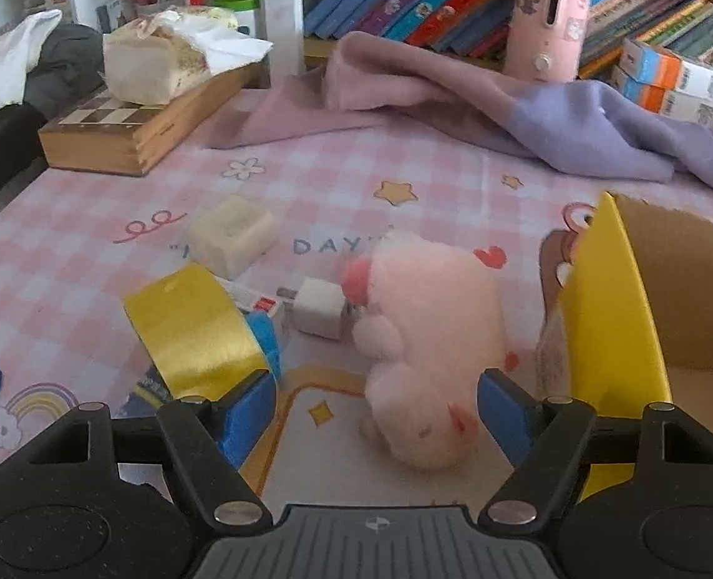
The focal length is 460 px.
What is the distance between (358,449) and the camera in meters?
0.228

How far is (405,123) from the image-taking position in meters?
0.464

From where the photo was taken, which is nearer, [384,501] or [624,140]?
[384,501]

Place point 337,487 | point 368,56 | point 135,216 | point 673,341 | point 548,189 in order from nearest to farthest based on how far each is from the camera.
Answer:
1. point 337,487
2. point 673,341
3. point 135,216
4. point 548,189
5. point 368,56

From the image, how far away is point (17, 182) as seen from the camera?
1.722 ft

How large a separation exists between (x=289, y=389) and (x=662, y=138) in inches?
16.66

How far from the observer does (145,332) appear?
7.04 inches

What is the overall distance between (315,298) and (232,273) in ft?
0.241

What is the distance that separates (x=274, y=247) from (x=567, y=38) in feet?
1.211

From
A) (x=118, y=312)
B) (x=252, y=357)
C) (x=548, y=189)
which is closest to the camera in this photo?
(x=252, y=357)

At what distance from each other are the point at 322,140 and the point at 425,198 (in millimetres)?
130

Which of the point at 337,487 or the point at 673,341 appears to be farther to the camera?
the point at 673,341

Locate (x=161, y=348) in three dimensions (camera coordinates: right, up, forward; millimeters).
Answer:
(-78, -24, 176)

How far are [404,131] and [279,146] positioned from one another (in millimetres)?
127

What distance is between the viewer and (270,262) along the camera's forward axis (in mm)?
322

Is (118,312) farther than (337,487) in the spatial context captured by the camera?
Yes

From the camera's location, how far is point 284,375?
0.259 m

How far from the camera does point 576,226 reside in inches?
13.98

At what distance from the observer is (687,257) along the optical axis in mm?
197

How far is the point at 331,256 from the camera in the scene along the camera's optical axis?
32.7cm

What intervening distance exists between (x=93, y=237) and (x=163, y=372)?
232 millimetres

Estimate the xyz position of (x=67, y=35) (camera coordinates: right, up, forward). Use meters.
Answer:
(-0.412, 0.349, 0.491)

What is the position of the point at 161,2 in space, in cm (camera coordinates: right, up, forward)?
(-32.6, 46.6, 61.3)
